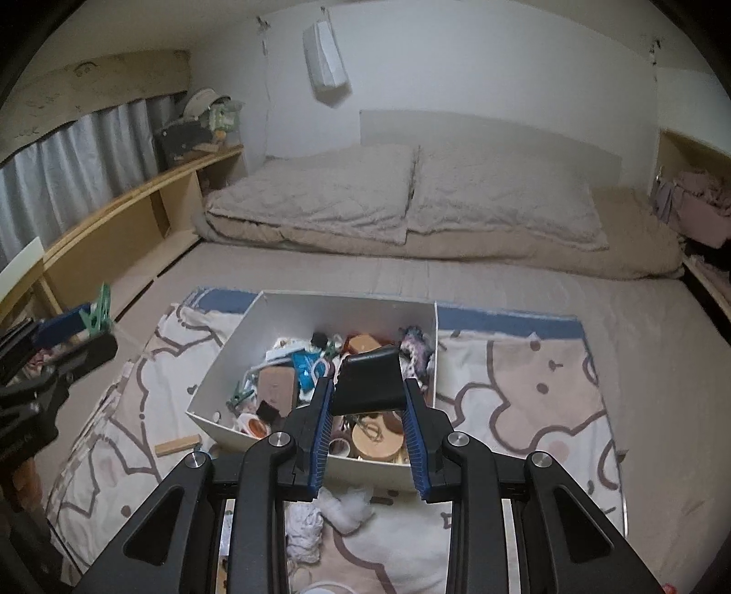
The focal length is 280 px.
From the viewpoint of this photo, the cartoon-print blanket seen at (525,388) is 41.2 centimetres away.
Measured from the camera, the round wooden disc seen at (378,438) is 33.4 centimetres away.
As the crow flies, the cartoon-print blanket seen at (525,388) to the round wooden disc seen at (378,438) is 26.6 centimetres.
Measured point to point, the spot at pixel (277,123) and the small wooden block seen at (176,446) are 120.7 centimetres apart.
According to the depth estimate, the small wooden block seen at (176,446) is 34.7 centimetres from the camera.
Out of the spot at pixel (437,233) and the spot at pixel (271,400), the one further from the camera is the spot at pixel (437,233).
